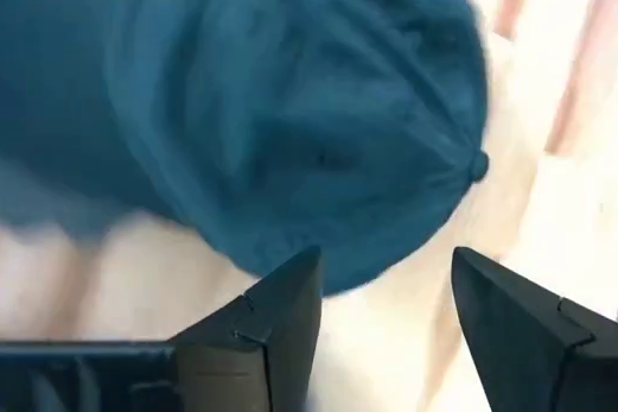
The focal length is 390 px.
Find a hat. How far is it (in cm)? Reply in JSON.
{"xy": [298, 90], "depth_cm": 13.4}
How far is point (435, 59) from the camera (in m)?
0.155
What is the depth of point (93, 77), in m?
0.140
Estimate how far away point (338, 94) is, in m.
0.138
